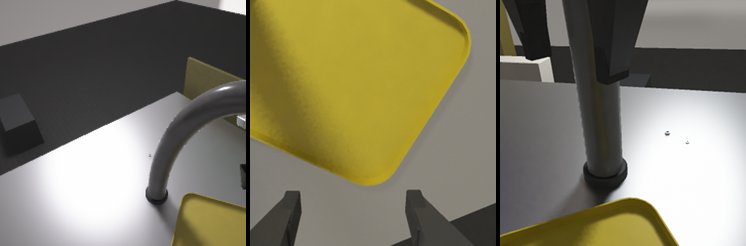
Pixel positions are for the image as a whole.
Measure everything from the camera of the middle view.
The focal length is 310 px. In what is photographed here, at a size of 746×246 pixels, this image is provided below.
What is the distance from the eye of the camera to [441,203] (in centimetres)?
51.6

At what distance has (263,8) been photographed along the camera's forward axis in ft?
1.274

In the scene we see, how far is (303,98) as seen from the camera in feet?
1.427

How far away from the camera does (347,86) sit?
0.432 m

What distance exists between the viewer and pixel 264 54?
0.410 metres

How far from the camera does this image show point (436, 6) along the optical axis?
387 mm

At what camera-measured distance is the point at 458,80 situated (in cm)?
43.9

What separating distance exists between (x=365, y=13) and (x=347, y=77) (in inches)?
3.42

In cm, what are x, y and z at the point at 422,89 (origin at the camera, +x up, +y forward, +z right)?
(4.7, 43.9, 6.9)

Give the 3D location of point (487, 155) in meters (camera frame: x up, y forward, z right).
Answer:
(-0.050, 0.486, 0.175)

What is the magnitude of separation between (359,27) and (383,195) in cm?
26.4

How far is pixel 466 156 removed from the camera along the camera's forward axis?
48.5cm

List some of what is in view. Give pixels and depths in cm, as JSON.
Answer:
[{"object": "tray", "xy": [336, 78], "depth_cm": 42.6}]

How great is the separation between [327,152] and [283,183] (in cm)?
9.1
